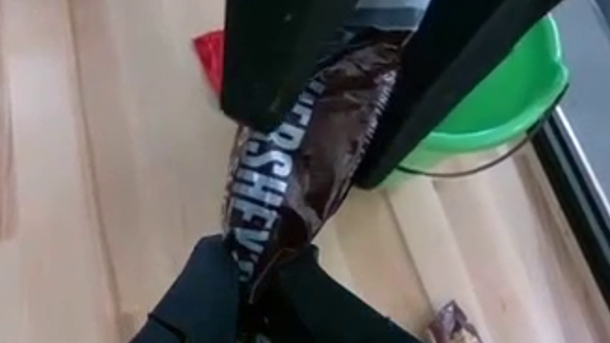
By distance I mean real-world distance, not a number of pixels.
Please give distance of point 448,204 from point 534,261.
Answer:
About 7.3 centimeters.
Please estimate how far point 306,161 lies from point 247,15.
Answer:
About 2.4 centimeters.
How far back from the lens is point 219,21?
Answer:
About 50.7 centimeters.
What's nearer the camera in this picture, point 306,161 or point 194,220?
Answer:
Point 306,161.
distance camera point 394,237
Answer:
About 46.0 centimeters.
